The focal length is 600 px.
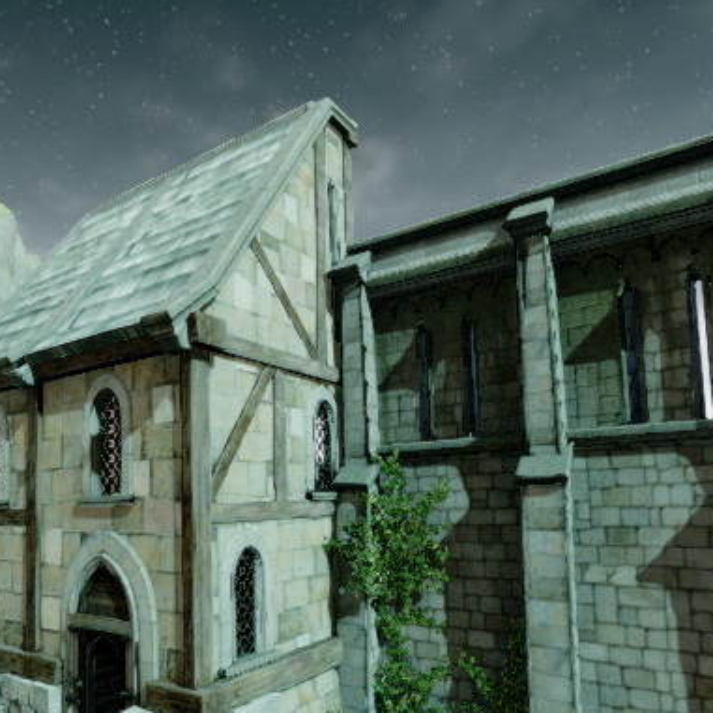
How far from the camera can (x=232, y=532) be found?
9486 millimetres

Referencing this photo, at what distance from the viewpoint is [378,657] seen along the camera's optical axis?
37.2 ft

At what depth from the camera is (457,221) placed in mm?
12626

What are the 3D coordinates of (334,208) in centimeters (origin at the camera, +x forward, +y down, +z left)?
(1429, -326, 59)

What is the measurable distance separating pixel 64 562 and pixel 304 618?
4618 millimetres

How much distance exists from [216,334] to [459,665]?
721 centimetres

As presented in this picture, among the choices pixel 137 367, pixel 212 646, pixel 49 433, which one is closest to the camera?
pixel 212 646

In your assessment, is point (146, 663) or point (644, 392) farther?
point (644, 392)

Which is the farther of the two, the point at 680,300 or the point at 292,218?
the point at 292,218

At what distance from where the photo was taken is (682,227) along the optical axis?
10.7 m

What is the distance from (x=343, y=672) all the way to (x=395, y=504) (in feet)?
11.5

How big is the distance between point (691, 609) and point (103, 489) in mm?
9760

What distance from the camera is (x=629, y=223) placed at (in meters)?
10.9

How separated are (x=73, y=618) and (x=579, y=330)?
10303 millimetres

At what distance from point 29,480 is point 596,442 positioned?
1052cm

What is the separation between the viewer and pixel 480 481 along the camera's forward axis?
1142 centimetres

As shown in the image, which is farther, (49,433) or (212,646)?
(49,433)

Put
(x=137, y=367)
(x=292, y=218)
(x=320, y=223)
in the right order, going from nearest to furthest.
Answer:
(x=137, y=367)
(x=292, y=218)
(x=320, y=223)

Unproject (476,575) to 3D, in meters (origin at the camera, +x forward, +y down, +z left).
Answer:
(10.93, 4.09, -2.20)

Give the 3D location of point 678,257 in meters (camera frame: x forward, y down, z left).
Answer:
(10.74, -1.50, -5.16)

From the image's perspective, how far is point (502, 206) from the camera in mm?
12202

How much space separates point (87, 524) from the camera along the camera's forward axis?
9995mm

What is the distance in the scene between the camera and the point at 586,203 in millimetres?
11554
